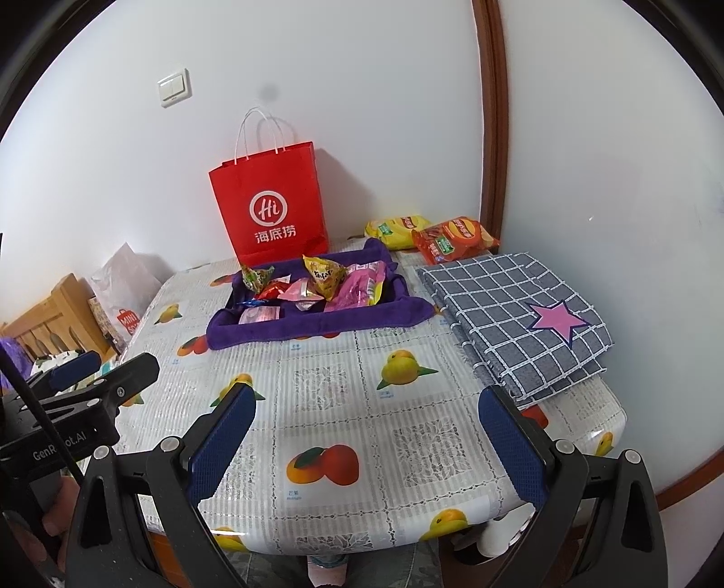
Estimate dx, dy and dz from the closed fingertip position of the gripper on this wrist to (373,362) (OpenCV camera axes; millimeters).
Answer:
(7, 44, 270)

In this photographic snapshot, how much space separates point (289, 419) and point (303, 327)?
0.160 metres

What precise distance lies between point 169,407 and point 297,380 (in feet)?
0.742

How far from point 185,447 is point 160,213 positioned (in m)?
0.812

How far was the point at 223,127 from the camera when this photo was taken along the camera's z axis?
504 mm

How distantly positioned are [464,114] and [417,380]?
67.4 cm

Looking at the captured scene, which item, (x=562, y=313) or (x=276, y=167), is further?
(x=276, y=167)

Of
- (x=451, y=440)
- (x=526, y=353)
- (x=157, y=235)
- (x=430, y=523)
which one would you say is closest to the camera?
(x=430, y=523)

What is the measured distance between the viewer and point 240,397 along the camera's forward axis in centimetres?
9.7

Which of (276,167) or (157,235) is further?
(157,235)

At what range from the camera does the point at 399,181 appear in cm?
68.4

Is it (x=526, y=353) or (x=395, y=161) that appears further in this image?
(x=395, y=161)

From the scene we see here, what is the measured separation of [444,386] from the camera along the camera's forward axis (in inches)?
13.82

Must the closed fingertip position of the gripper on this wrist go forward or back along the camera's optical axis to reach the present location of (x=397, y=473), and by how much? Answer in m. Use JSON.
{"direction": "forward", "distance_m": 0.138}

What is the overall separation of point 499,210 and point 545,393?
59.1 centimetres

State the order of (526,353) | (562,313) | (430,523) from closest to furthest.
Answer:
(430,523) → (526,353) → (562,313)

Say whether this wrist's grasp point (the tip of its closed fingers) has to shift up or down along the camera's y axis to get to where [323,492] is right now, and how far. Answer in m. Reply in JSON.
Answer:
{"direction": "down", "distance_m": 0.165}

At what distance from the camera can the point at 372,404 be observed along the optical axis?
342mm

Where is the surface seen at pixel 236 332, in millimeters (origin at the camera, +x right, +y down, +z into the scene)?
(-223, 42, 437)

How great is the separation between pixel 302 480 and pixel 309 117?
70.4 centimetres

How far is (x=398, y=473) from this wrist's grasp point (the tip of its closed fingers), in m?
0.203

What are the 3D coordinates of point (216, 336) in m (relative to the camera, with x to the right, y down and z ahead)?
(-0.264, 0.051, 0.435)

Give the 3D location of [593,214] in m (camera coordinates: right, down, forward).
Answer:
(0.441, -0.183, 0.388)

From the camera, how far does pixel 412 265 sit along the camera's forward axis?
1.983 feet

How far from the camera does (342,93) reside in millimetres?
513

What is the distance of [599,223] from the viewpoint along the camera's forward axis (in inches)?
14.90

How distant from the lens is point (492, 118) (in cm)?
55.6
